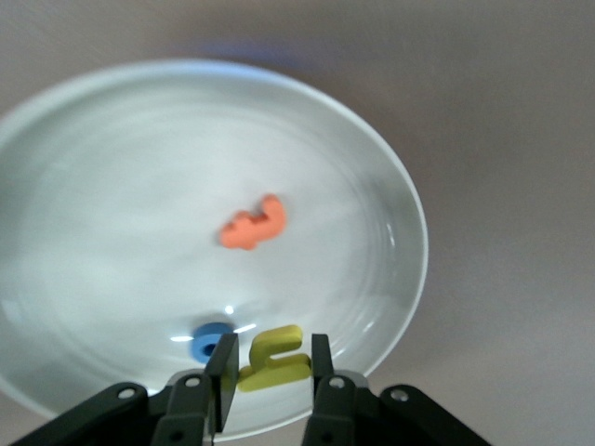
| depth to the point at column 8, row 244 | 14.2 cm |
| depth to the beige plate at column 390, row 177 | 15.4 cm |
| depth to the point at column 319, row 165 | 15.9 cm |
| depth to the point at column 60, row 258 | 15.7 cm |
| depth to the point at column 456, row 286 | 21.8 cm |
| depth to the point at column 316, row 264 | 18.7 cm |
